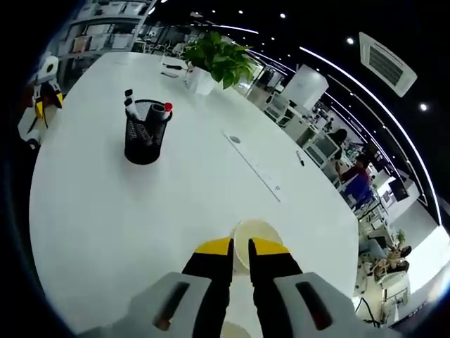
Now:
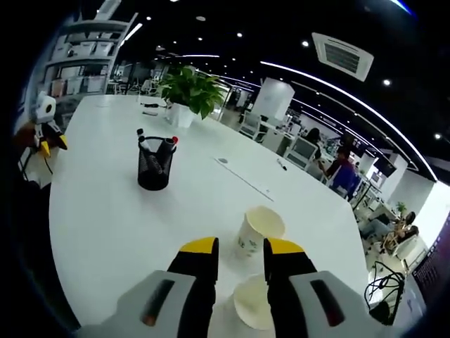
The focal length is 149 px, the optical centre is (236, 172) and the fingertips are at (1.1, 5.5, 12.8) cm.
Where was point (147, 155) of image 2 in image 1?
[133, 122]
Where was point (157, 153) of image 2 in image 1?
[144, 122]
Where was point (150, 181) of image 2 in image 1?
[136, 153]
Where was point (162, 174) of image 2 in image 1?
[153, 145]
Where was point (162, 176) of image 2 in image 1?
[152, 148]
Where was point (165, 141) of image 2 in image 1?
[153, 108]
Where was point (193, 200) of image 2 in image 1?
[184, 184]
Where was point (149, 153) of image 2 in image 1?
[135, 121]
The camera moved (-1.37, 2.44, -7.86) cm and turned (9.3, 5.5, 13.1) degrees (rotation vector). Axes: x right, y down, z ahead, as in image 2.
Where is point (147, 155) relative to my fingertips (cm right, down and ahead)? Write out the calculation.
Match in image 1: (133, 122)
Lens distortion: too large to triangulate
Depth by eye ≈ 25.3 cm
Right of the camera ≈ -17.5 cm
Down from the camera ≈ -3.4 cm
Offset = (right, down, depth) − fingertips = (-17.5, -3.4, 25.3) − (1.1, 5.5, 12.8) = (-18.6, -8.9, 12.5) cm
Is that point where the fingertips would close? no
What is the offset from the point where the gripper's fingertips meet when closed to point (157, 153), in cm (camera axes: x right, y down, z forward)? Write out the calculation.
Match in image 1: (144, 122)
Lens distortion: too large to triangulate
Depth by eye ≈ 25.9 cm
Right of the camera ≈ -15.5 cm
Down from the camera ≈ -3.6 cm
Offset = (right, down, depth) − fingertips = (-15.5, -3.6, 25.9) − (1.1, 5.5, 12.8) = (-16.6, -9.1, 13.1) cm
Is that point where the fingertips would close? no
